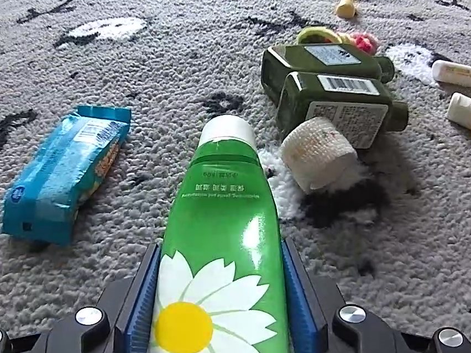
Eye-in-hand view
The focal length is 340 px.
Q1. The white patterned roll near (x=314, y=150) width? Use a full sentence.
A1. Side to side, the width of the white patterned roll near (x=314, y=150) is about 0.03 m.

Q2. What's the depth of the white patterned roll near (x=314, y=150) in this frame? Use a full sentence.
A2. By my estimate, the white patterned roll near (x=314, y=150) is 0.16 m from the camera.

